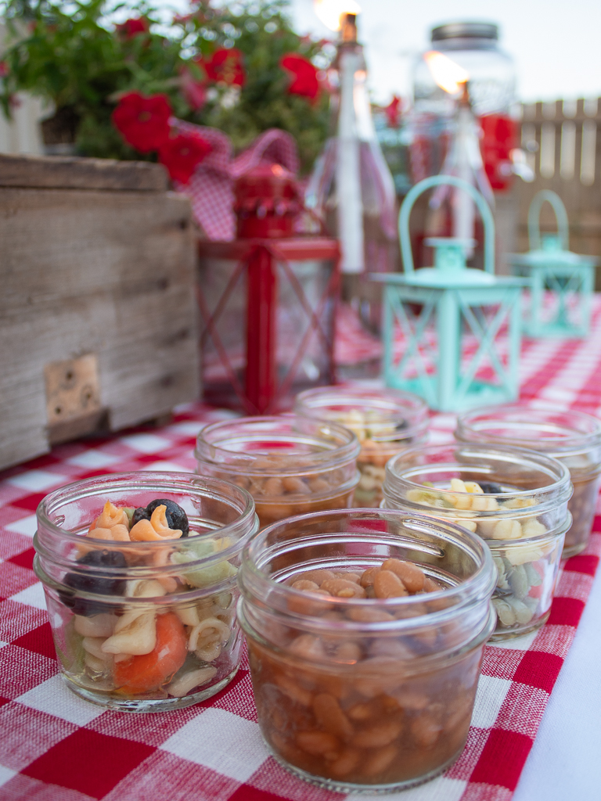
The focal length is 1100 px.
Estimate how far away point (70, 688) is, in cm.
53.7
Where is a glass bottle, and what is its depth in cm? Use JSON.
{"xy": [357, 190], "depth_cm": 96.9}
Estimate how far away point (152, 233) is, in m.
0.837
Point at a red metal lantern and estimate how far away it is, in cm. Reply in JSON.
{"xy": [268, 301], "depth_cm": 85.5}
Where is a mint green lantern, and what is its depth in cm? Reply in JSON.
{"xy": [452, 318], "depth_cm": 91.0}
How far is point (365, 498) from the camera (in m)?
0.688
